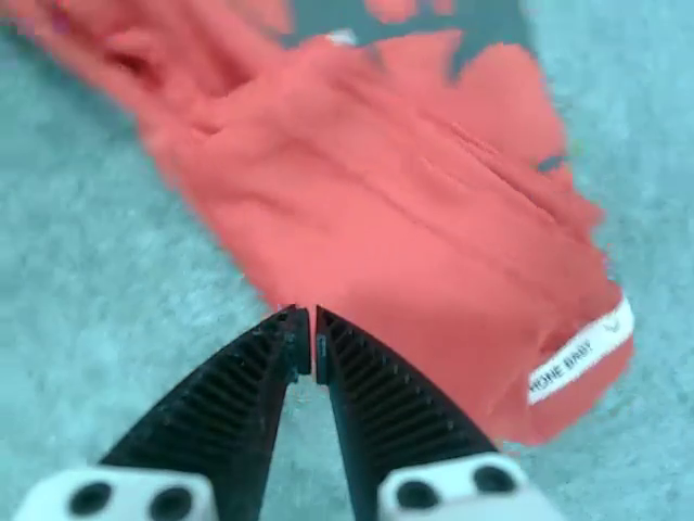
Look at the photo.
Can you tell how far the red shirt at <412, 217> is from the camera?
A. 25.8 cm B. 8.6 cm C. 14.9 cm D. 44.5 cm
C
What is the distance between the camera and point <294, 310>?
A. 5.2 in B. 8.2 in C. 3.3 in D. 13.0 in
A
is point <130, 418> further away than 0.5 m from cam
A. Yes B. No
B
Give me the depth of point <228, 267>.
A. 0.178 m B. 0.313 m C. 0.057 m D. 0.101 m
A
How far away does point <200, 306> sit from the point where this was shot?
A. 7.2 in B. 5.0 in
A
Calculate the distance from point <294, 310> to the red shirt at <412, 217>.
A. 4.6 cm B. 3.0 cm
A
